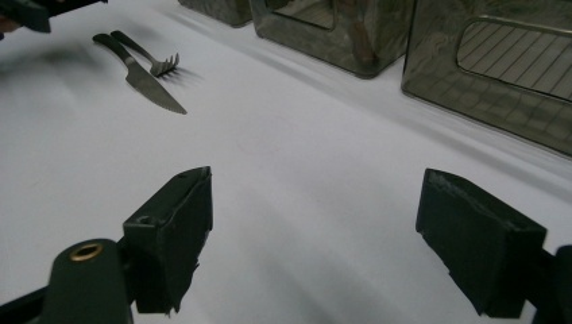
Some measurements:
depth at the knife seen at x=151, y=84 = 26.9 centimeters.
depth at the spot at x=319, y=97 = 22.2 centimeters.
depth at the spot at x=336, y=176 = 17.0 centimeters.
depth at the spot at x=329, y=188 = 16.5 centimeters.
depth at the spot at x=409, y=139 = 18.1 centimeters.
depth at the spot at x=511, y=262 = 6.4 centimeters.
